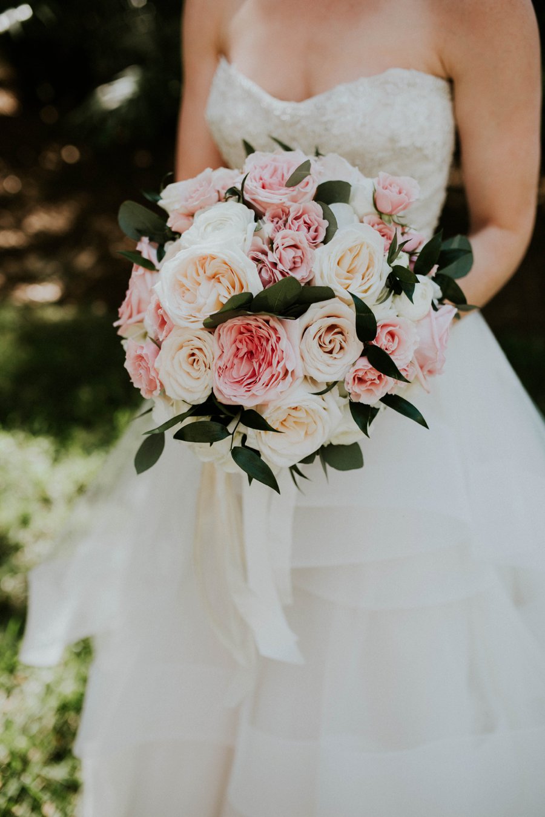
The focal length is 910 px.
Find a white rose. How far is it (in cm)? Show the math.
Location: (204, 282)
Endpoints: (159, 300), (253, 263)
Size in the image = √((253 − 159)² + (300 − 263)²) = 101 px
Real size ≈ 9.8 cm
Distance = focal length × real size ÷ size in the image = 910 × 9.8 ÷ 101 = 88.3 cm
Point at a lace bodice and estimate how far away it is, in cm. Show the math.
Location: (348, 126)
Endpoints: (208, 104), (453, 143)
Size in the image = √((453 − 208)² + (143 − 104)²) = 248 px
Real size ≈ 30.9 cm
Distance = focal length × real size ÷ size in the image = 910 × 30.9 ÷ 248 = 113.4 cm
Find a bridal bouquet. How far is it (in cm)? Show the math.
Location: (284, 310)
Endpoints: (135, 383), (461, 236)
Size in the image = √((461 − 135)² + (383 − 236)²) = 358 px
Real size ≈ 35.7 cm
Distance = focal length × real size ÷ size in the image = 910 × 35.7 ÷ 358 = 90.7 cm
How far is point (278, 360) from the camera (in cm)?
87.8
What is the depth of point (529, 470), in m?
1.12
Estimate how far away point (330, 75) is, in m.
1.15
